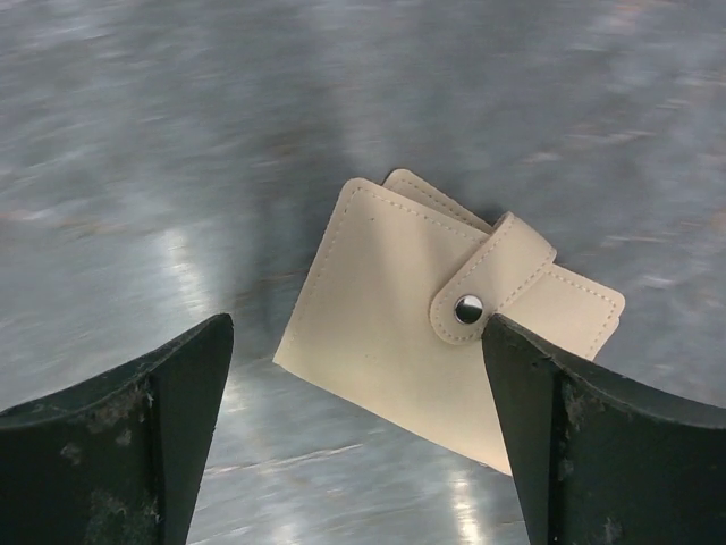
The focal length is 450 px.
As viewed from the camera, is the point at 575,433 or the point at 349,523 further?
the point at 349,523

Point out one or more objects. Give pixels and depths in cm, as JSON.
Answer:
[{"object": "card holder", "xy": [422, 328], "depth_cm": 15.4}]

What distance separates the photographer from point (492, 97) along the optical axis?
0.151 metres

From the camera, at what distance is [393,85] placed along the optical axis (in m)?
0.148

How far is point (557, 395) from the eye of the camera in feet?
0.310

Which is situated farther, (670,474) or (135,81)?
(135,81)

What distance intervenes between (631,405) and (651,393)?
1.4 cm

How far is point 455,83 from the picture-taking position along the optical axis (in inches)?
5.89

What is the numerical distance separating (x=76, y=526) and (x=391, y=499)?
133mm

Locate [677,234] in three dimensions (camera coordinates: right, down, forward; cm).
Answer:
(12.0, -1.5, 16.6)

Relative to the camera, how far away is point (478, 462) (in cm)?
17.8

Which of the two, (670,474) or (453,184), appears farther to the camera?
(453,184)

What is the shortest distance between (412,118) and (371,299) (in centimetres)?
6.3

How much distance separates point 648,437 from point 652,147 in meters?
0.133

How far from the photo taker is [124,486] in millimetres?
83

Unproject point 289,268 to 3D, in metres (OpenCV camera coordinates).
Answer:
(-0.025, -0.002, 0.157)

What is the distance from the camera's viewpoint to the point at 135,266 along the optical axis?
15.3 centimetres

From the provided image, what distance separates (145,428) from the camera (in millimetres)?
90
